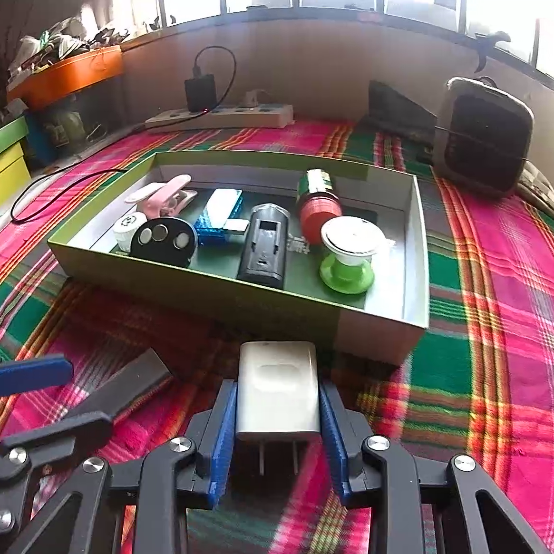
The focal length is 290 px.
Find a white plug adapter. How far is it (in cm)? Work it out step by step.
Position in the image: (279, 391)
Opposite edges: (237, 391), (318, 391)
Apparent size = 318 - 237 = 81 px
Actual size ≈ 3.1 cm
Distance from the camera = focal length · actual size / apparent size = 290 · 3.1 / 81 = 11.1 cm
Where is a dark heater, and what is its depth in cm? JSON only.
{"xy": [484, 139], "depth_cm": 21.2}
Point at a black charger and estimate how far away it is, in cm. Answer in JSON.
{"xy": [200, 92], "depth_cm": 36.7}
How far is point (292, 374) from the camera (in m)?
0.111
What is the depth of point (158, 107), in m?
0.479
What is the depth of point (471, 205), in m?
0.240
